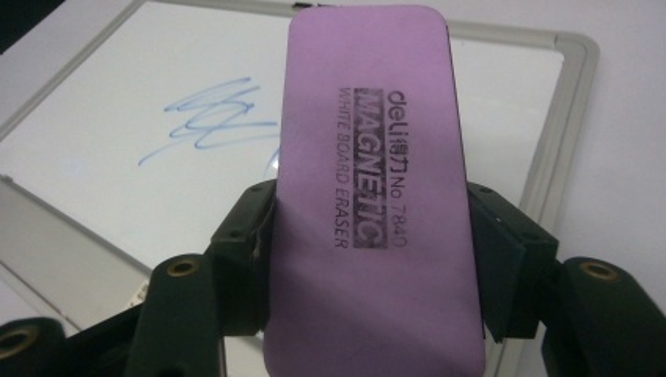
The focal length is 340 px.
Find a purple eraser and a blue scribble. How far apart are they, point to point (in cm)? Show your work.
Purple eraser: pixel (376, 316), depth ≈ 7.8 cm
Blue scribble: pixel (220, 106), depth ≈ 26.6 cm
Gap across the image ≈ 13.5 cm
Depth gap = 26.6 − 7.8 = 18.8 cm
Straight-line distance = √(gap across the image² + depth gap²) = √(13.5² + 18.8²) = 23.1 cm
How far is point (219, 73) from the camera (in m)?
0.286
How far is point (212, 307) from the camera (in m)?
0.056
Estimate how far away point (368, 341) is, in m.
0.077
